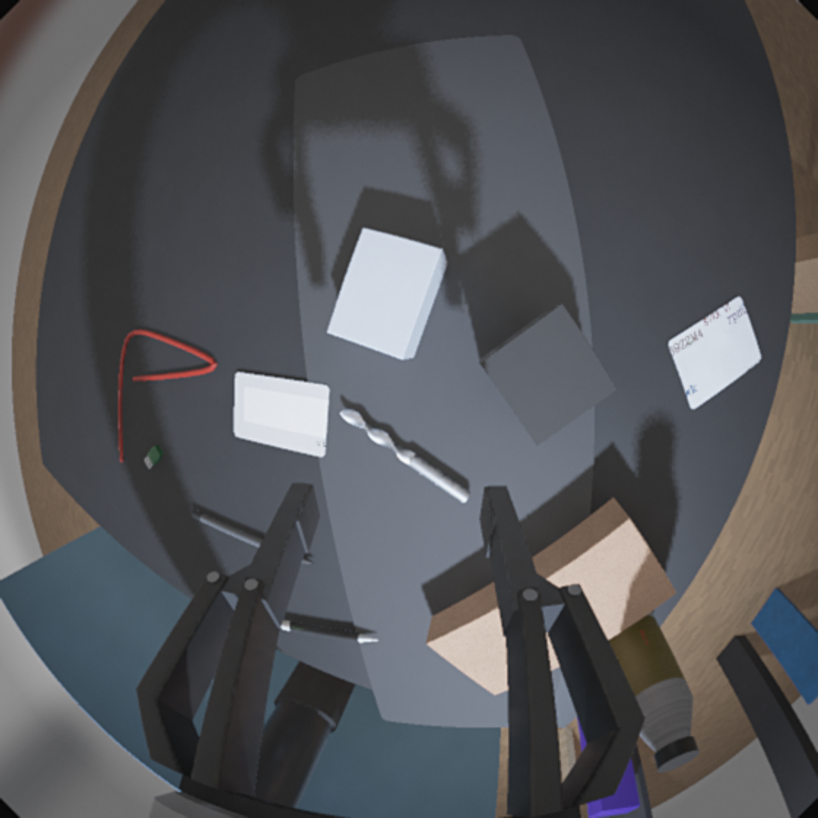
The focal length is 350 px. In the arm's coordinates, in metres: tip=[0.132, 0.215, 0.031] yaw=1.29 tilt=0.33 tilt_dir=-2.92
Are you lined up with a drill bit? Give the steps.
Drill bit: at (409, 457)
Where the gripper would land: (428, 446)
Gap right in the image ≈ -0.012 m
Gap up in the image ≈ -0.006 m
Image right, in the arm's axes = (cos(yaw), sin(yaw)) = (cos(1.29), sin(1.29)) = (0.277, 0.961)
Image up, in the arm's axes = (-sin(yaw), cos(yaw)) = (-0.961, 0.277)
Move = gap right × image right + gap up × image up = -0.012 × (0.277, 0.961) + (-0.006) × (-0.961, 0.277) = (0.002, -0.013) m
Goal = tip + move = (0.132, 0.215) + (0.002, -0.013) = (0.134, 0.202) m
Distance to move = √(0.002² + (-0.013)²) = 0.013 m
Lined up (within 0.02 m)? 0.013 < 0.02, so yes
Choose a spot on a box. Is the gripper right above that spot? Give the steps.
Box: at (387, 292)
Where the gripper would land: (428, 446)
Gap right in the image ≈ -0.018 m
Gap up in the image ≈ 0.099 m
Image right, in the arm's axes = (cos(yaw), sin(yaw)) = (cos(1.29), sin(1.29)) = (0.277, 0.961)
Image up, in the arm's axes = (-sin(yaw), cos(yaw)) = (-0.961, 0.277)
Move = gap right × image right + gap up × image up = -0.018 × (0.277, 0.961) + 0.099 × (-0.961, 0.277) = (-0.100, 0.010) m
Goal = tip + move = (0.132, 0.215) + (-0.100, 0.010) = (0.032, 0.225) m
Distance to move = √((-0.100)² + 0.010²) = 0.100 m
Lined up (within 0.02 m)? 0.100 ≥ 0.02, so no
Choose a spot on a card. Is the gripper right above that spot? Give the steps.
Card: at (282, 412)
Where the gripper would land: (428, 446)
Gap right in the image ≈ -0.112 m
Gap up in the image ≈ 0.020 m
Image right, in the arm's axes = (cos(yaw), sin(yaw)) = (cos(1.29), sin(1.29)) = (0.277, 0.961)
Image up, in the arm's axes = (-sin(yaw), cos(yaw)) = (-0.961, 0.277)
Move = gap right × image right + gap up × image up = -0.112 × (0.277, 0.961) + 0.020 × (-0.961, 0.277) = (-0.050, -0.102) m
Goal = tip + move = (0.132, 0.215) + (-0.050, -0.102) = (0.082, 0.113) m
Distance to move = √((-0.050)² + (-0.102)²) = 0.114 m
Lined up (within 0.02 m)? 0.114 ≥ 0.02, so no
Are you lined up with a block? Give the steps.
Block: at (548, 374)
Where the gripper would land: (428, 446)
Gap right in the image ≈ 0.068 m
Gap up in the image ≈ 0.055 m
Image right, in the arm's axes = (cos(yaw), sin(yaw)) = (cos(1.29), sin(1.29)) = (0.277, 0.961)
Image up, in the arm's axes = (-sin(yaw), cos(yaw)) = (-0.961, 0.277)
Move = gap right × image right + gap up × image up = 0.068 × (0.277, 0.961) + 0.055 × (-0.961, 0.277) = (-0.034, 0.081) m
Goal = tip + move = (0.132, 0.215) + (-0.034, 0.081) = (0.098, 0.296) m
Distance to move = √((-0.034)² + 0.081²) = 0.088 m
Lined up (within 0.02 m)? 0.088 ≥ 0.02, so no
